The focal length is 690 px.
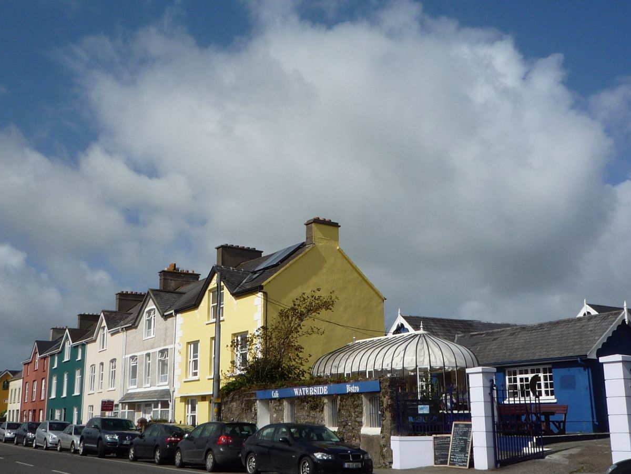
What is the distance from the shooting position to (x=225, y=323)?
34.6 metres

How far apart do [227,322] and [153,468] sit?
48.6ft

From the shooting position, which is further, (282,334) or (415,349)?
(282,334)

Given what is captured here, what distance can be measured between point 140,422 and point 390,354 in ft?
54.9

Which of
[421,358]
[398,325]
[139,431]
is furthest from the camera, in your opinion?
[398,325]

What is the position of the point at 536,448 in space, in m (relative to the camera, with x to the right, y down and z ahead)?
(5.72, 5.49, 18.01)

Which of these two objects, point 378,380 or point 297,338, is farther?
point 297,338

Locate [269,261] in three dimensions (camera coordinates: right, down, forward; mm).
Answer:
(-2333, 1244, 35146)

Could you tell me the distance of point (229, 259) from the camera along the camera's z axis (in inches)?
1557

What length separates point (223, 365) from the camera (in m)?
33.9

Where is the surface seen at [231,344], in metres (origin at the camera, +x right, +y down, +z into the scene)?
(-4.02, 5.10, 33.01)

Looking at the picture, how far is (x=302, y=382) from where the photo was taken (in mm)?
23716

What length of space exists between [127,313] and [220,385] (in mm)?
20585

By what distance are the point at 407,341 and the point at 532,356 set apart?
6.34m

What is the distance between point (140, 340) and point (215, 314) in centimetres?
944

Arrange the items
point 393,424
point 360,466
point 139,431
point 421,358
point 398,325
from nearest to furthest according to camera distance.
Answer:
point 360,466
point 393,424
point 421,358
point 139,431
point 398,325

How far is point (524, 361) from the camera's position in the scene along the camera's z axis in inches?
1148

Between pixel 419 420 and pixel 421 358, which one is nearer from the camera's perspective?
pixel 419 420

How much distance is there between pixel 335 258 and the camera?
3535cm

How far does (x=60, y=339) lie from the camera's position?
2447 inches

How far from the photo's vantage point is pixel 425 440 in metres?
18.7

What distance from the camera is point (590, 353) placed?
87.8 feet

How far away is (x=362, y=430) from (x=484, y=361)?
496 inches
